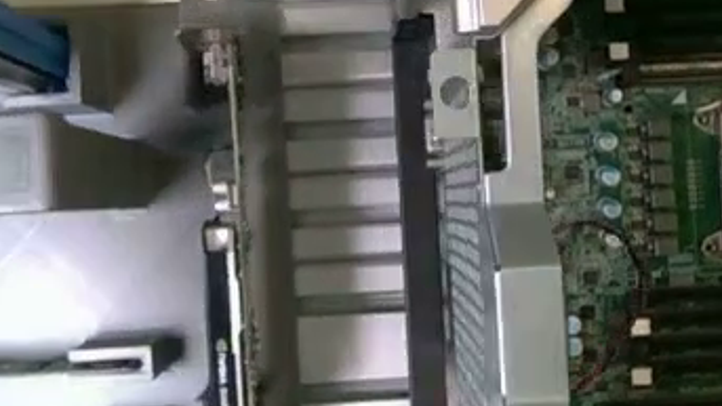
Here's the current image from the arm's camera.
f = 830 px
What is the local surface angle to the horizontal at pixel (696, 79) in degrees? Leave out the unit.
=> 8
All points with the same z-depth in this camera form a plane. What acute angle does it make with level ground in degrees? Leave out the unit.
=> 1
